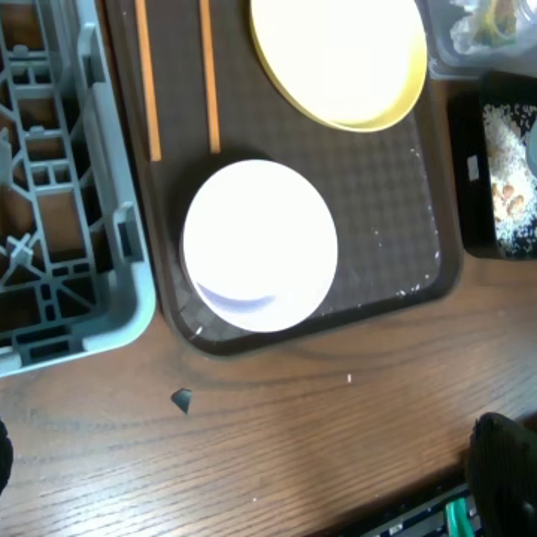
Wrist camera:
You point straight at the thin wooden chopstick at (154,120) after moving 0.06 m left and 0.01 m up.
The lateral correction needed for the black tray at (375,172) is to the right.
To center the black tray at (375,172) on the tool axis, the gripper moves 0.13 m right and 0.04 m down.
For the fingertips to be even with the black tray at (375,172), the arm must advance 0.37 m.
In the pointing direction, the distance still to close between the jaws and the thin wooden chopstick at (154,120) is 0.30 m.
